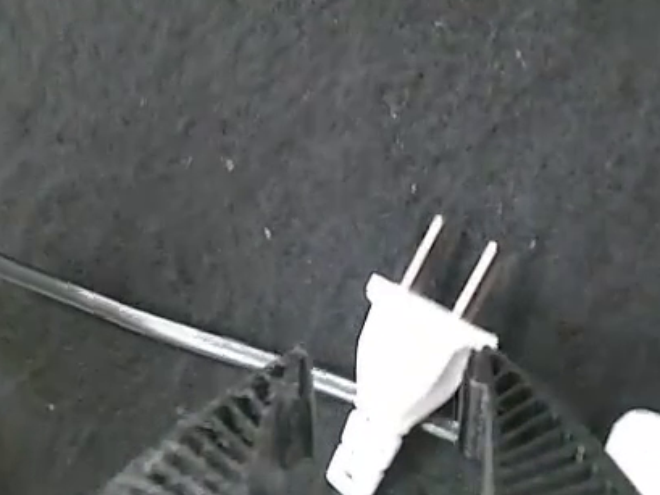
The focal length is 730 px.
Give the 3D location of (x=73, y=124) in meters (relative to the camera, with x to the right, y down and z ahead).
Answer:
(-0.060, -0.029, 0.177)

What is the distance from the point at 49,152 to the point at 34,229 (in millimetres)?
19

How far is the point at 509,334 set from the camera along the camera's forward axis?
13.6cm

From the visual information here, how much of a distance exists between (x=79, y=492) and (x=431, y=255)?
0.098 meters

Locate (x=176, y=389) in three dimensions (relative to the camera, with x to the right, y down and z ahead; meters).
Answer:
(-0.033, 0.031, 0.161)

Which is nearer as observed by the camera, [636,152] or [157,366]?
[636,152]

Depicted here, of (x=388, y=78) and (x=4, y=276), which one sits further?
(x=4, y=276)

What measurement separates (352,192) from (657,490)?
3.08 inches

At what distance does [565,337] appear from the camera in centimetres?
13.2

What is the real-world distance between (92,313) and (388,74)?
0.086m

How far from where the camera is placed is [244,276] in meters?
0.157

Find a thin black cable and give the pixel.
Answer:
(134, 321)

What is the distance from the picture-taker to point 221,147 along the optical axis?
0.532 feet

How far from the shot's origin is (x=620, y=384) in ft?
0.419

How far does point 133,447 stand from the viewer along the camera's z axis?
0.539 ft

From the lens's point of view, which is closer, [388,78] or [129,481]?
[129,481]

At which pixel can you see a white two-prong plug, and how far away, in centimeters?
(407, 355), 13.2 centimeters

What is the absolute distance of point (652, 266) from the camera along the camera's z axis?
5.02 inches

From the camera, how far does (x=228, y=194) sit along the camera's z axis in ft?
0.527
